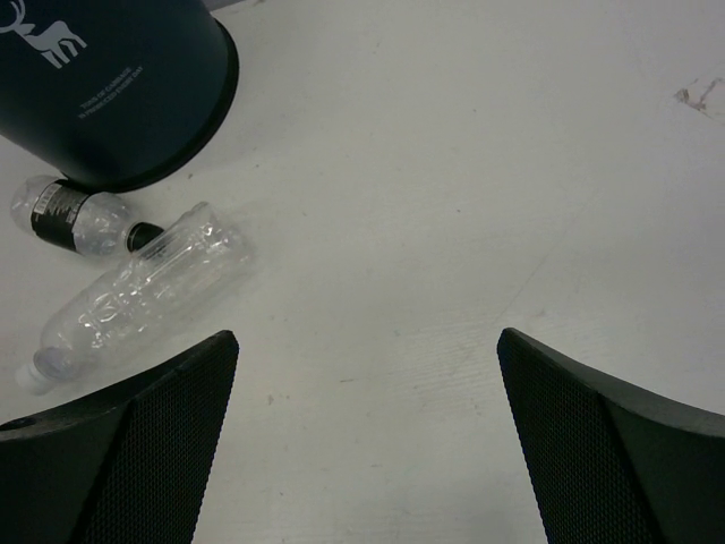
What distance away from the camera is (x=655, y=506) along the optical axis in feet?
0.226

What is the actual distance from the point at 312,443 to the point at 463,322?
0.143 meters

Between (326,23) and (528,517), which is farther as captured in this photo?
(326,23)

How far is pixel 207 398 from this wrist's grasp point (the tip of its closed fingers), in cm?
5.3

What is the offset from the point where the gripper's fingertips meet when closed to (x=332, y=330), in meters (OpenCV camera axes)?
(-0.029, 0.022, 0.200)

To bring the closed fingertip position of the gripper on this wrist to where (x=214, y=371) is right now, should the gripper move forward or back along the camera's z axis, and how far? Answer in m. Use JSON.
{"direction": "back", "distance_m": 0.020}

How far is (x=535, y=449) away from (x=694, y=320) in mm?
246

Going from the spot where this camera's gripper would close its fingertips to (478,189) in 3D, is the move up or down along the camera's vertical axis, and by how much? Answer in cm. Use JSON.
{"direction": "up", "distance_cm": 8.9}

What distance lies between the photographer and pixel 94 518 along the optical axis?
0.242 ft

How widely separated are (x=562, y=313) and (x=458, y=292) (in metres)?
0.075

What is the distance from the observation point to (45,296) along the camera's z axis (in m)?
0.424

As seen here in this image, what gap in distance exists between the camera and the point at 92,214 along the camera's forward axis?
37.6 centimetres

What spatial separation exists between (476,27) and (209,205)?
0.941 ft

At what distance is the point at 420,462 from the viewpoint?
30.7 cm

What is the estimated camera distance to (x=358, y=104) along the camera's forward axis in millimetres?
407

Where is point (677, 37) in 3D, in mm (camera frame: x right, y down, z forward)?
(248, -195, 356)

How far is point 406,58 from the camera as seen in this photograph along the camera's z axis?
1.348ft

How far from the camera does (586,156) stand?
13.55 inches

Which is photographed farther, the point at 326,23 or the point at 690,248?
the point at 326,23

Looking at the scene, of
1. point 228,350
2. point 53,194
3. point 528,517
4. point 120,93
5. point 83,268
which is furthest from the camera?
point 83,268

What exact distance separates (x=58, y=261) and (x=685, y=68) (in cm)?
58.2

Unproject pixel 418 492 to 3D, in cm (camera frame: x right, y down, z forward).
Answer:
(3.2, 14.5, 30.2)

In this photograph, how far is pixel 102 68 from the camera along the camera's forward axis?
330 millimetres

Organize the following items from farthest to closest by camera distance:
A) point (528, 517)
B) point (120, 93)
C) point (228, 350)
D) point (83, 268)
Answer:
point (83, 268) → point (120, 93) → point (528, 517) → point (228, 350)

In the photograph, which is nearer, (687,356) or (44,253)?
(687,356)

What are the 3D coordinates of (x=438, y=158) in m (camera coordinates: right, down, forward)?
(0.056, -0.101, 0.373)

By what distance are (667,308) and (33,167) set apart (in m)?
0.615
